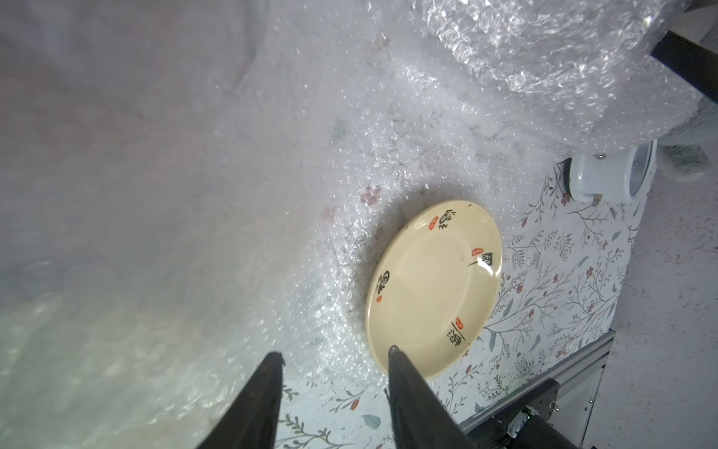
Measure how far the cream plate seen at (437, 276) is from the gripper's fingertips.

I estimate 150 millimetres.

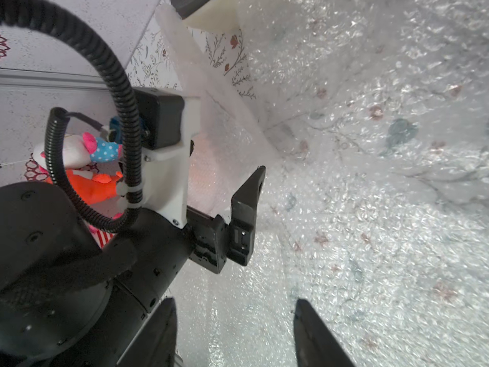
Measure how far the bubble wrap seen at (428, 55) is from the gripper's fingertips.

I estimate 208 millimetres.

